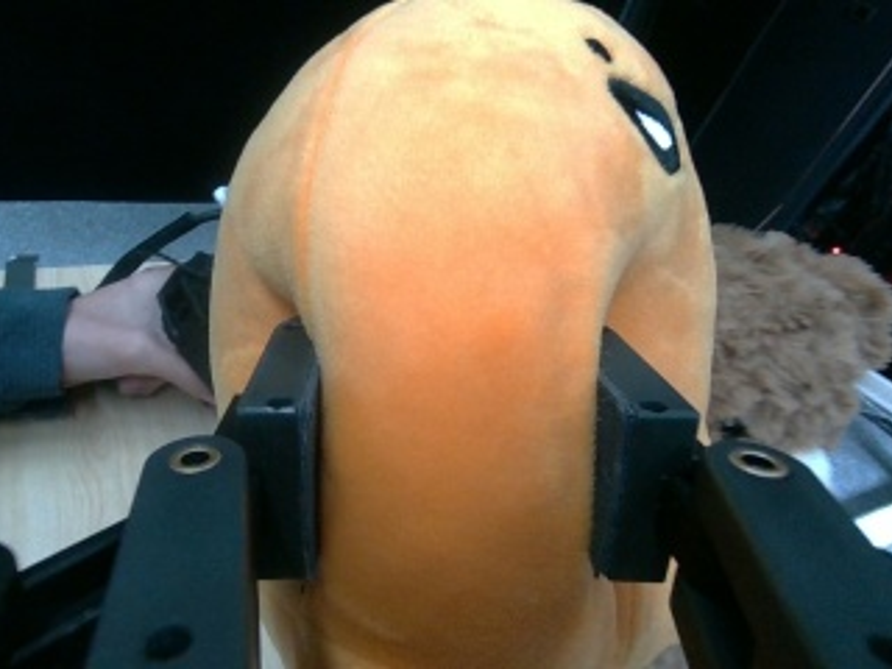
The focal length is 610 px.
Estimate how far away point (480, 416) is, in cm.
8.0
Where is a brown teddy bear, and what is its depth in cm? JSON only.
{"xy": [795, 341], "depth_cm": 21.1}
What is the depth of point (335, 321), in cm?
8.3
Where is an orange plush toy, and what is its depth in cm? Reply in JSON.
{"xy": [458, 280], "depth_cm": 7.9}
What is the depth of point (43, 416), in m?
0.390
